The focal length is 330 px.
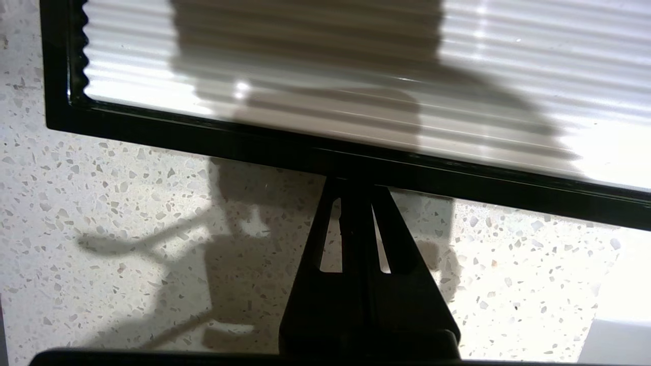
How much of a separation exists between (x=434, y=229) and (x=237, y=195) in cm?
9.8

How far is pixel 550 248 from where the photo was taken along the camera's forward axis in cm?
16.0

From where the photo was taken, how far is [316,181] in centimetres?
15.7

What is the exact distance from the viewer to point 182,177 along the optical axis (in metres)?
0.162

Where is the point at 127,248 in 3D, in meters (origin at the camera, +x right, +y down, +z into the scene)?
(-0.106, 0.033, 0.173)

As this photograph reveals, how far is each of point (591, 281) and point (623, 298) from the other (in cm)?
2.0

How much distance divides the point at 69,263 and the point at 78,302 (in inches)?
0.95

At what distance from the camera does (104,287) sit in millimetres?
179

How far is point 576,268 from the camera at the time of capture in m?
0.161

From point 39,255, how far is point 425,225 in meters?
0.206

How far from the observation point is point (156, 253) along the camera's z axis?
172mm

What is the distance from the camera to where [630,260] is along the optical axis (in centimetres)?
15.9

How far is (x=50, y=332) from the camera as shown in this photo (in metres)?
0.188

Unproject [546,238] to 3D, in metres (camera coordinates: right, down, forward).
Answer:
(0.107, 0.026, 0.158)
